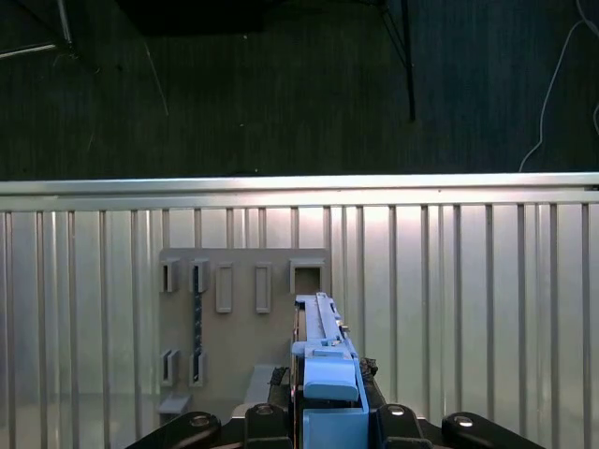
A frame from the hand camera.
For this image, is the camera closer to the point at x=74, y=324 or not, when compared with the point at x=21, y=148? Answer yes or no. yes
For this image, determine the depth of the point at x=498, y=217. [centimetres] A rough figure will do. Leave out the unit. 45
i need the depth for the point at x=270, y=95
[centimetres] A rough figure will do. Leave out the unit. 126
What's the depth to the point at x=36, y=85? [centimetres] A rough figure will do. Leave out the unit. 127
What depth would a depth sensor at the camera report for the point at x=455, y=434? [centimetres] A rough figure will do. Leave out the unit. 10
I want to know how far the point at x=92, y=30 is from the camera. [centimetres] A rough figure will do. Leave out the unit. 127
